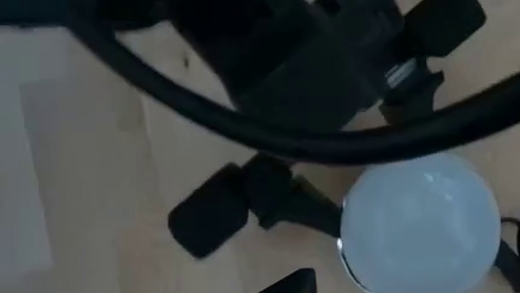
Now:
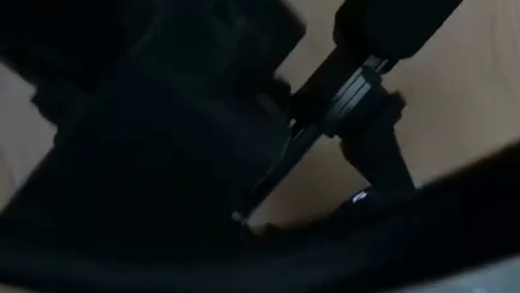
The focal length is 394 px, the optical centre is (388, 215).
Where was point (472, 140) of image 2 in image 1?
[506, 160]
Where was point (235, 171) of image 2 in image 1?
moved
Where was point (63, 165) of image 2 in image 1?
moved
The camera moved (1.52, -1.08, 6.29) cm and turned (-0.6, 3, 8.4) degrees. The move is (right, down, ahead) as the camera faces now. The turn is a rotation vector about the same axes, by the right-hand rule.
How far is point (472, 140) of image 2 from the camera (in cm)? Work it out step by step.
In image 1: (506, 160)
Lens distortion: small
With the camera's turn undone = (506, 160) rotated by (0.6, -3, -8.4) degrees = (475, 142)
Parallax in x = 475 - 472 = 3 px, too small to triangulate
Depth ≈ 21.5 cm
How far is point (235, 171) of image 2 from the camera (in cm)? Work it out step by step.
In image 1: it moved, so can't triangulate
Depth ≈ 8.1 cm
